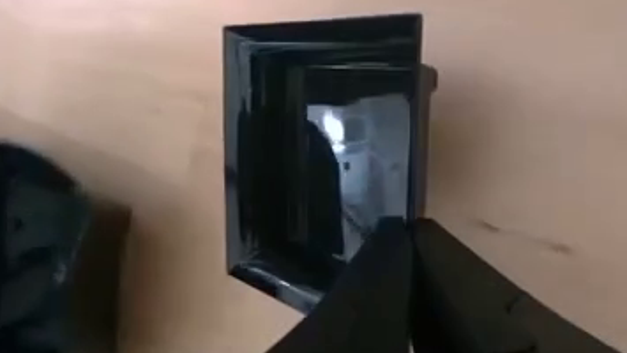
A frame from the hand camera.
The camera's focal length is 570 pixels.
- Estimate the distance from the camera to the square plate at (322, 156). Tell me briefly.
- I'd estimate 12.8 centimetres.
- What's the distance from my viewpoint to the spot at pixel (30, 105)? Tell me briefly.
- Somewhere near 21.1 centimetres.
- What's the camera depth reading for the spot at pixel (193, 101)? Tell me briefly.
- The depth is 17.6 centimetres.
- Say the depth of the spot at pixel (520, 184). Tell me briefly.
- Maybe 13.1 centimetres.
